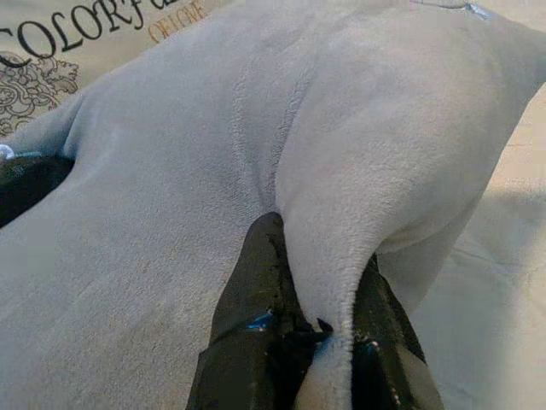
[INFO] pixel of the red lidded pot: Red lidded pot not found.
